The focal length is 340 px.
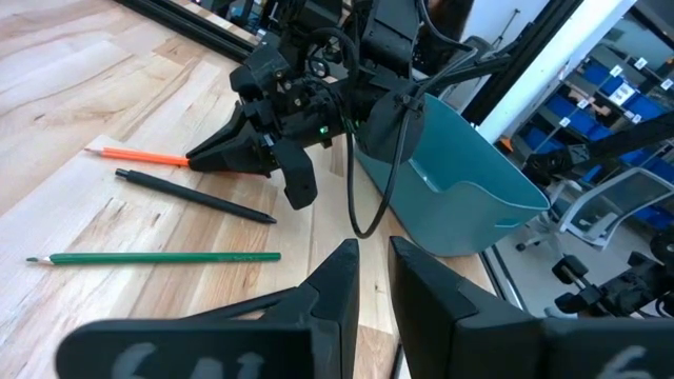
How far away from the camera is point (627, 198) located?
104.19 inches

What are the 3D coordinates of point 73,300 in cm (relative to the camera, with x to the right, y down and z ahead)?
(-16.5, 6.7, 20.8)

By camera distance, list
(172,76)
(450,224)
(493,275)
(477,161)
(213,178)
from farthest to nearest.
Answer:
(477,161) → (493,275) → (172,76) → (450,224) → (213,178)

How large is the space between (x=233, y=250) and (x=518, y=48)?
0.60 meters

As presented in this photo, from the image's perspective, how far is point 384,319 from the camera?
327 mm

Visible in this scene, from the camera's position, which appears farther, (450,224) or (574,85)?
(574,85)

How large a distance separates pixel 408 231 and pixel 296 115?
22.2 cm

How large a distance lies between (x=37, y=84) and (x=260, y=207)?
9.56 inches

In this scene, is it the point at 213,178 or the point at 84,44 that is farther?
the point at 84,44

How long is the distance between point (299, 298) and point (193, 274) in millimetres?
226

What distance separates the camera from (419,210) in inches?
17.01

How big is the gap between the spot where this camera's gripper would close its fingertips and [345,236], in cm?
28.4

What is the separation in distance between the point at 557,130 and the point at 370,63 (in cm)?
536.5

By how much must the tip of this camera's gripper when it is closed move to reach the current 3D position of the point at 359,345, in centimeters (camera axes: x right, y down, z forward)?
(0.6, 11.2, 18.0)

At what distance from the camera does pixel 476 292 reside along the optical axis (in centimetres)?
6.8

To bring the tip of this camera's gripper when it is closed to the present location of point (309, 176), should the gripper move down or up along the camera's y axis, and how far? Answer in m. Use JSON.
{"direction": "up", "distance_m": 0.033}

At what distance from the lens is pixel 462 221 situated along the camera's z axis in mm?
402

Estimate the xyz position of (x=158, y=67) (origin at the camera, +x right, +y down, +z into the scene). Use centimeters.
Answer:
(-24.5, -16.8, 45.6)

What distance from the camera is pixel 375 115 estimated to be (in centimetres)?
28.6

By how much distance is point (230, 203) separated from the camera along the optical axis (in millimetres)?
327

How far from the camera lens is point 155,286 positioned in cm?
24.0

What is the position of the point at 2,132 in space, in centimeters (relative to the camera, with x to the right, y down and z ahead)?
(-26.9, -4.8, 26.9)

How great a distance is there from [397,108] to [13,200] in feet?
0.96

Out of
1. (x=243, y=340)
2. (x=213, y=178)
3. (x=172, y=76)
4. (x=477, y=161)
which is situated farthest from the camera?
(x=477, y=161)

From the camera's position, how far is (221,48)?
588 mm

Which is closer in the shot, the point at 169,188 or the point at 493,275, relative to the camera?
the point at 169,188

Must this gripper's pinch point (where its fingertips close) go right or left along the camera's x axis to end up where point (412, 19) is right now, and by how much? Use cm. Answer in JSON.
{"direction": "right", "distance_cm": 5.8}
